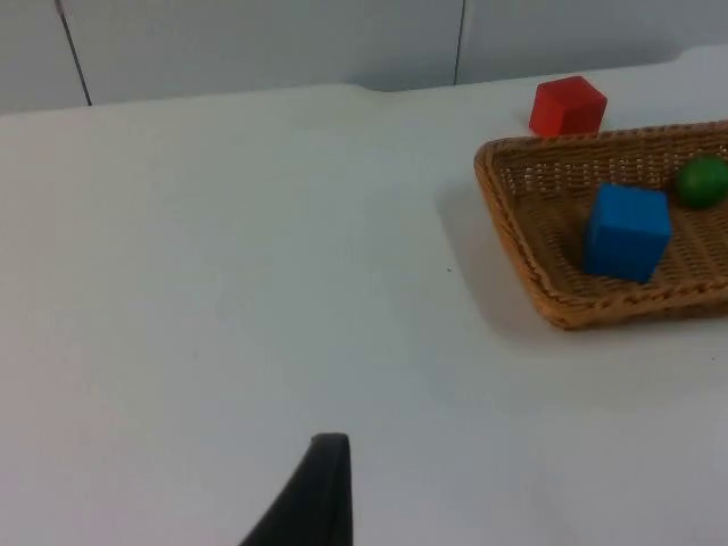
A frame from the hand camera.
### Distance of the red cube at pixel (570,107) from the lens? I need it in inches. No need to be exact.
26 in

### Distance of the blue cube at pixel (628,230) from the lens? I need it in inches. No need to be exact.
20 in

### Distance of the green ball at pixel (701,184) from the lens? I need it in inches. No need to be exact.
23 in

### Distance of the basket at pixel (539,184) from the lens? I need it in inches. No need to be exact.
24 in

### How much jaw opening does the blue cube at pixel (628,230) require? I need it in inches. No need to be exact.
2 in

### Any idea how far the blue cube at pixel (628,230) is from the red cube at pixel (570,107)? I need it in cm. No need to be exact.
20 cm

